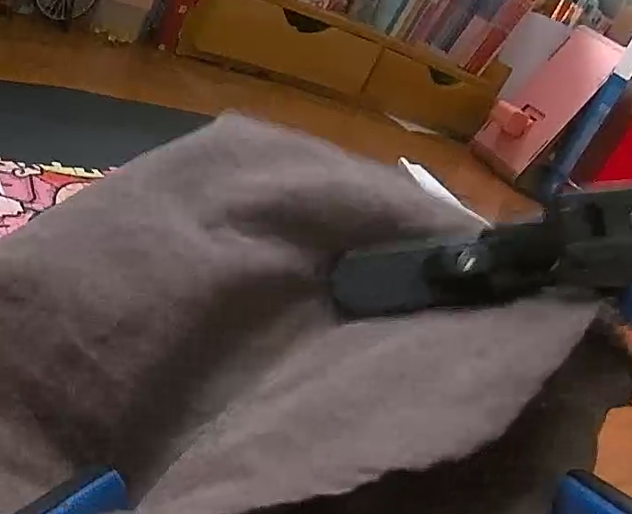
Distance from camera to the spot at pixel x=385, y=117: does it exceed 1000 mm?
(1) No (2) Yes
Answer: 1
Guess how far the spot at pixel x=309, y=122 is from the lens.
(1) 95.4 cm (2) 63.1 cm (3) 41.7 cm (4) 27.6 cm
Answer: 2
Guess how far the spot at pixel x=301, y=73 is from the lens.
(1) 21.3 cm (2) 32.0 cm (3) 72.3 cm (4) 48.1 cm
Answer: 3
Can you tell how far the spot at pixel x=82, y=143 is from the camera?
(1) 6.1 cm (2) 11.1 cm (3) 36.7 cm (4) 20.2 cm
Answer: 3
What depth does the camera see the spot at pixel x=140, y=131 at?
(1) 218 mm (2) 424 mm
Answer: 2
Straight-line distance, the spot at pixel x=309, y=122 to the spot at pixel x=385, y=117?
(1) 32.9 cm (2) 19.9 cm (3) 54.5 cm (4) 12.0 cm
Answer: 2
